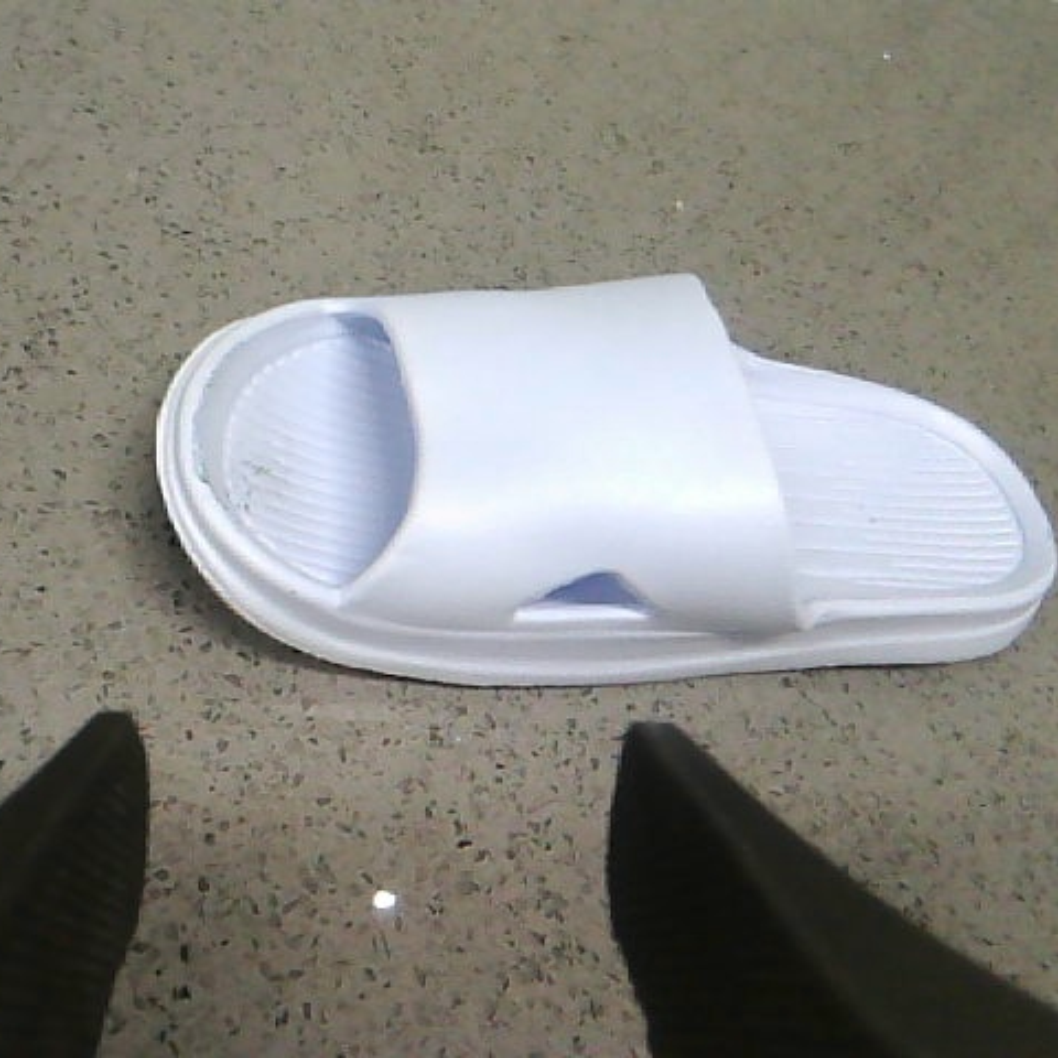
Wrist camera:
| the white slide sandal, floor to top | 0.056 meters |
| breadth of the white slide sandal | 0.091 meters |
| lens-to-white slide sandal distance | 0.220 meters |
